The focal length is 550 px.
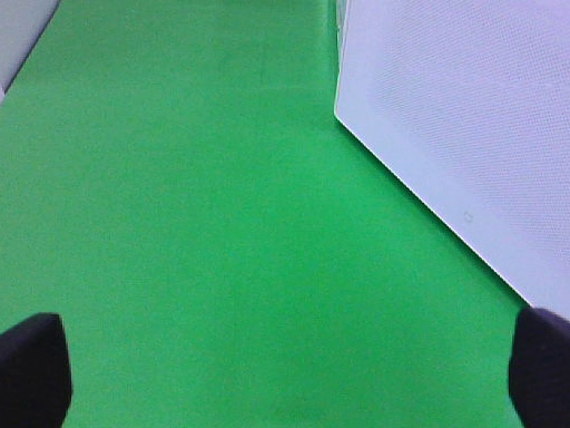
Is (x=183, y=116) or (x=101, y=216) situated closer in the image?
(x=101, y=216)

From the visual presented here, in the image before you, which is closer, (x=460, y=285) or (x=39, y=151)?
(x=460, y=285)

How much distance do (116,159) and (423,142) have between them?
0.283m

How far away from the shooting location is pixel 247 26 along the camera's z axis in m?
0.682

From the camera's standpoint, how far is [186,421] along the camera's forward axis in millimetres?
361

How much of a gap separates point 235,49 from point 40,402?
58.8cm

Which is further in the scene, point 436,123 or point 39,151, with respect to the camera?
point 39,151

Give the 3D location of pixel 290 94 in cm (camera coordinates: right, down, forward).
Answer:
(0.5, -13.0, 59.4)

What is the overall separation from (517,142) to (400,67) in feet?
0.388

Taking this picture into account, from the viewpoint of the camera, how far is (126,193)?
495mm

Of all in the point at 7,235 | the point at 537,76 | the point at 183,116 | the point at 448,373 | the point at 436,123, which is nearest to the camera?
the point at 537,76

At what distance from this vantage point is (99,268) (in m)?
0.440

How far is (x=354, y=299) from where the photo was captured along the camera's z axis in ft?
1.393

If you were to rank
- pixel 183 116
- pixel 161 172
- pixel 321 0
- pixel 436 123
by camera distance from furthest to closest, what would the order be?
pixel 321 0, pixel 183 116, pixel 161 172, pixel 436 123

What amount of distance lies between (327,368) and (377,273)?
92 mm

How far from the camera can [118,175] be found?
51.0 centimetres

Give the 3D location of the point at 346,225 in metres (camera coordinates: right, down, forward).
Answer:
(0.053, 0.010, 0.473)

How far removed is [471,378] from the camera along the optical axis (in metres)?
0.384

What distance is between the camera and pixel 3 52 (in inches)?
23.53

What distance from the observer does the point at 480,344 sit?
15.80 inches

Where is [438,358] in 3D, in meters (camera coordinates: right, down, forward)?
(0.109, 0.103, 0.394)

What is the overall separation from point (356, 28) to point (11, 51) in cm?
39.2

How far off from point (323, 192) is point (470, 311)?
0.535ft
